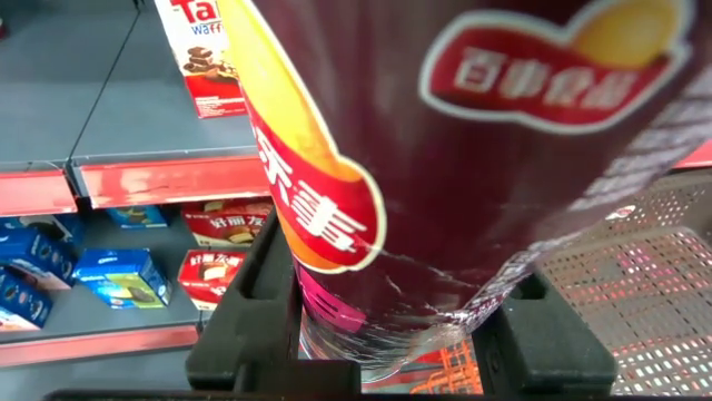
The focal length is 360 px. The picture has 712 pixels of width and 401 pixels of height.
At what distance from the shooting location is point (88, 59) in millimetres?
419

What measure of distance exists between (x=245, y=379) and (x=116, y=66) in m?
0.474

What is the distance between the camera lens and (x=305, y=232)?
64 mm

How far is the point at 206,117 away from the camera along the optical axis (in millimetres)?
373

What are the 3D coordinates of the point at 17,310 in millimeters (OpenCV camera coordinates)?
(-538, 171, 576)

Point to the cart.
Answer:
(634, 277)

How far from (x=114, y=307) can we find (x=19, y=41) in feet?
1.417

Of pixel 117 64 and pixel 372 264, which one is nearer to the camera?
pixel 372 264

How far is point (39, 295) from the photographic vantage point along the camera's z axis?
2.023ft

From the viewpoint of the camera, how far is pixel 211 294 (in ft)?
1.968

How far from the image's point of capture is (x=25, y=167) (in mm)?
324

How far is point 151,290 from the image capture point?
0.601 m

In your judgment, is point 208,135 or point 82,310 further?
point 82,310

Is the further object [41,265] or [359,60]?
[41,265]

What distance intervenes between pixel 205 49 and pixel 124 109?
130 mm

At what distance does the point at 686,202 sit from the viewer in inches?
17.83

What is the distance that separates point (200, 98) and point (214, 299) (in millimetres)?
379

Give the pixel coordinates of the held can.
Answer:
[478,144]

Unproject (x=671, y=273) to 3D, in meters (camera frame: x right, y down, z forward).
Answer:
(0.383, 0.086, 0.442)
